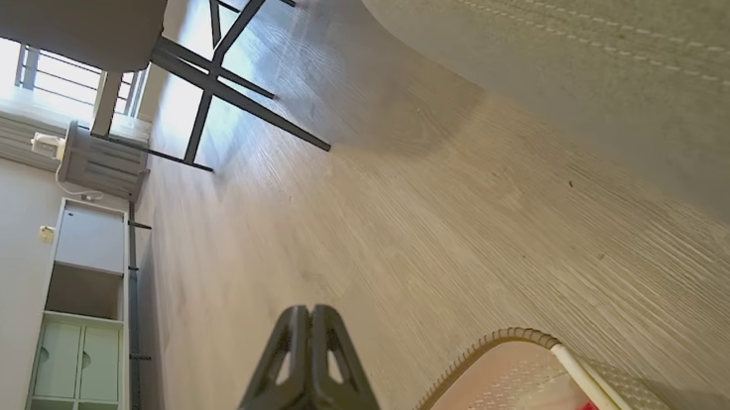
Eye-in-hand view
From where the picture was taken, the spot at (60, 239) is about 2.43 m away.
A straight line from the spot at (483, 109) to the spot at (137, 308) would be 2.65 m long.
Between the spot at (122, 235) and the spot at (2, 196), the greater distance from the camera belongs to the spot at (2, 196).
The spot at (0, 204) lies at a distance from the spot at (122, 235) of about 1.27 m.
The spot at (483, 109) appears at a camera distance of 0.75 m.
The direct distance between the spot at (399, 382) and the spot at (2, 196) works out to 3.71 m.
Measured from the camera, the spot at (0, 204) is 3.20 m away.
